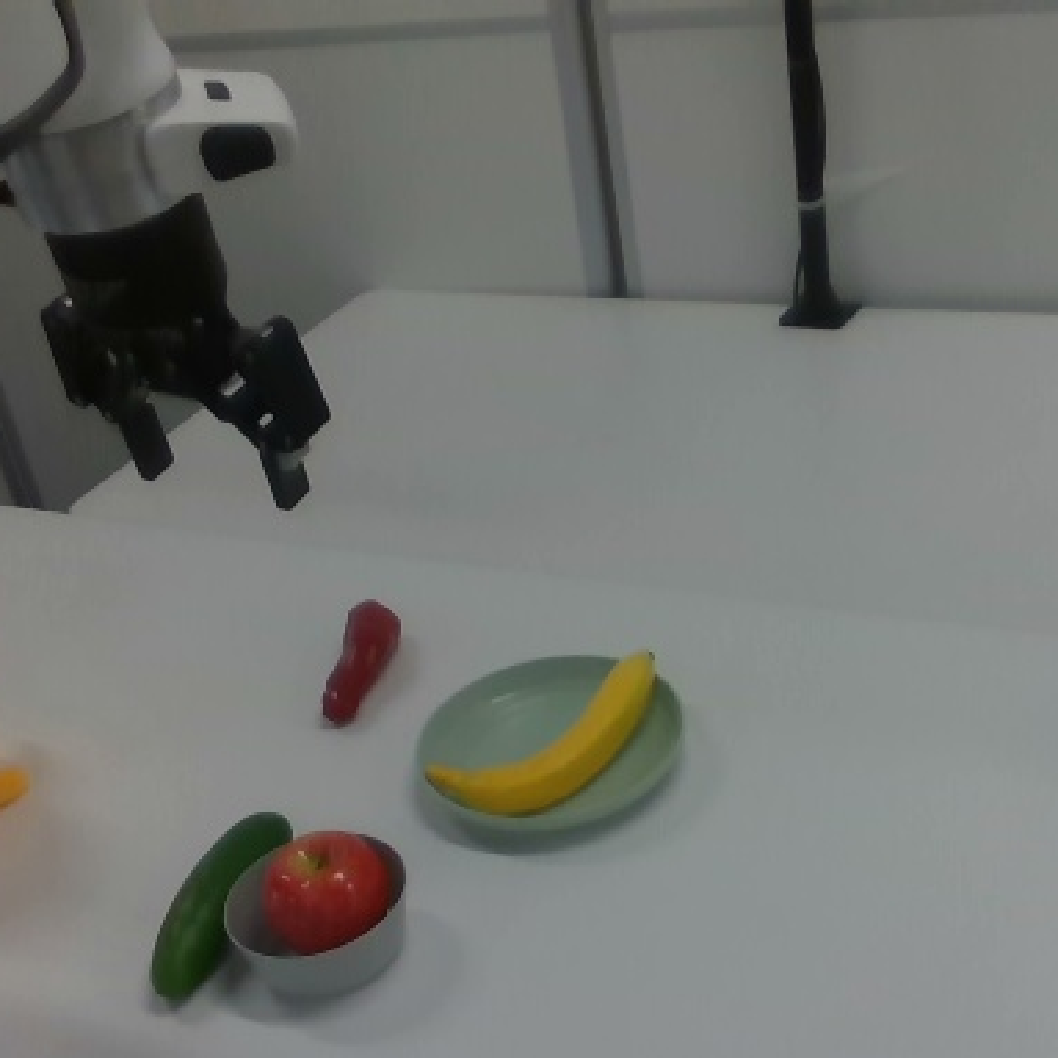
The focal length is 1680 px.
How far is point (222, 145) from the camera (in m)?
0.748
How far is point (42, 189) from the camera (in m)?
0.735
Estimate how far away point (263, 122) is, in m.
0.749
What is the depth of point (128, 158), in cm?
73.0
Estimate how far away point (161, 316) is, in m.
0.783
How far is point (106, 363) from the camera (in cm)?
88.3
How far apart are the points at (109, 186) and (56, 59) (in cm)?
7.4
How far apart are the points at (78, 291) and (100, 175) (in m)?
0.071
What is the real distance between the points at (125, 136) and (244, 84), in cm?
7.6
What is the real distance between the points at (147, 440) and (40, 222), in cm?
16.4
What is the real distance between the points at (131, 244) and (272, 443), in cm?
11.8
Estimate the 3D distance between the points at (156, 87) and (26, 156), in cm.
6.4
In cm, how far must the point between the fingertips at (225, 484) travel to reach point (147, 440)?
4.9
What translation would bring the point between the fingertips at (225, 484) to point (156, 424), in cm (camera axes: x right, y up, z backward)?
-3.8, 3.3, -0.7
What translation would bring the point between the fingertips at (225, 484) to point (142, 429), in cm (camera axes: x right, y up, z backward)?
-4.4, 2.9, 0.2
